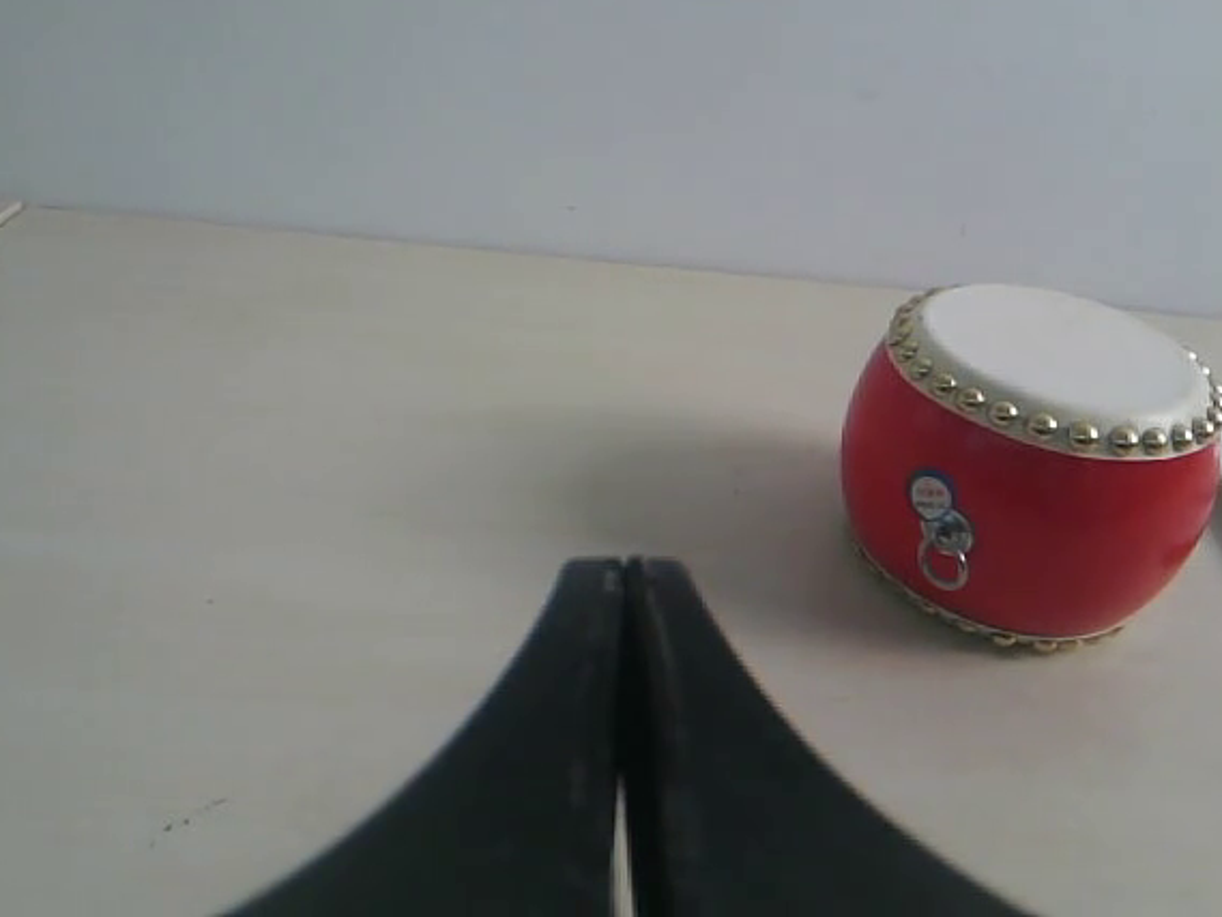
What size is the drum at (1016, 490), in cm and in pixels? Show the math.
Real size ≈ 14.3 cm
Edge pixels: (961, 628), (1092, 301)
Size in the image = √((1092 − 961)² + (628 − 301)²) = 352 px
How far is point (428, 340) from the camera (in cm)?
57.8
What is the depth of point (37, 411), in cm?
48.6
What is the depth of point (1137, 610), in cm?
40.4
